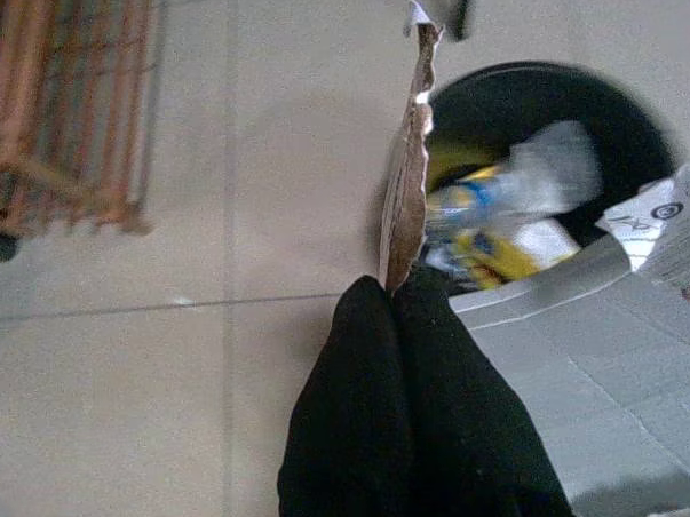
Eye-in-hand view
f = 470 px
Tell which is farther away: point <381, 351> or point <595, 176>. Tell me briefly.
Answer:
Point <595, 176> is further away.
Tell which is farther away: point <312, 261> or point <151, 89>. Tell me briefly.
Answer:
Point <151, 89> is further away.
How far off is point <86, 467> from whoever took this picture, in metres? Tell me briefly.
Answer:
0.668 m.
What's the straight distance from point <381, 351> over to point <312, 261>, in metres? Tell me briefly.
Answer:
My estimate is 0.611 m.
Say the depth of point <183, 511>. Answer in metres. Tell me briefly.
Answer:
Looks like 0.631 m.
